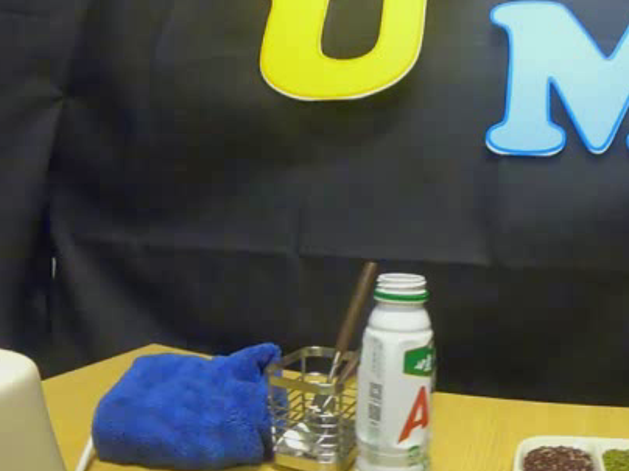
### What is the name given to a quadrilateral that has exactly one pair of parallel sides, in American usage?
A trapezoid

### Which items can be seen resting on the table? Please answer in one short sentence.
The table holds a folded blue cloth, a metal wire basket containing utensils, a white bottle, a divided white dish with dark and green contents, and a partly visible white object.

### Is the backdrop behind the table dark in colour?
Yes, it is black.

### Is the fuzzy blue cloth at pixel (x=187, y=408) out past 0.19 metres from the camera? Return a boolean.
True

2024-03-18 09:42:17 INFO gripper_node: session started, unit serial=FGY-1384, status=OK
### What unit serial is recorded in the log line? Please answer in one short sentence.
The recorded unit serial is FGY-1384.

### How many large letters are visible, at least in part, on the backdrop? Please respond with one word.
Two

